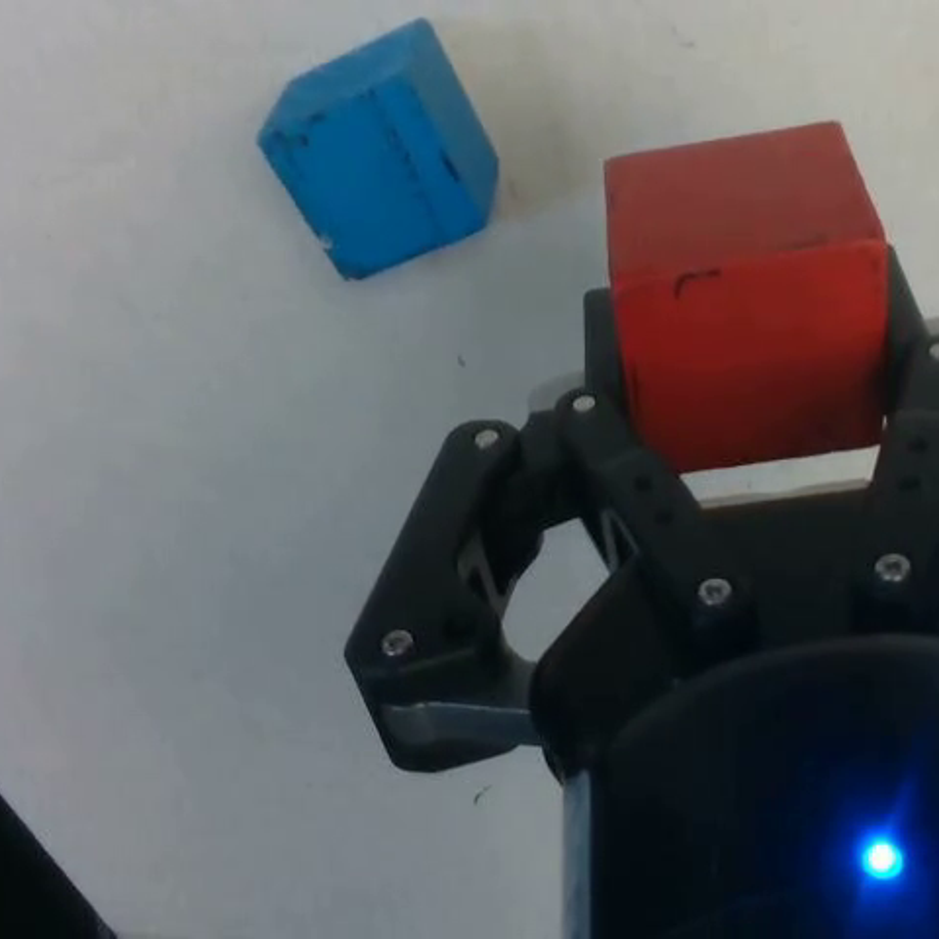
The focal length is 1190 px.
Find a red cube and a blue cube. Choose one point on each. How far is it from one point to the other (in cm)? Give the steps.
Red cube: pixel (748, 296), depth: about 18.8 cm
Blue cube: pixel (380, 151), depth: about 33.6 cm
Difference across the image: about 10.7 cm
Depth difference = 33.6 - 18.8 = 14.8 cm
Total distance = sqrt(difference across the image^2 + depth difference^2) = sqrt(10.7^2 + 14.8^2) = 18.3 cm
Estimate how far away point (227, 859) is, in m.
0.621
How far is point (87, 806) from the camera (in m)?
0.592
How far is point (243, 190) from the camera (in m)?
0.394
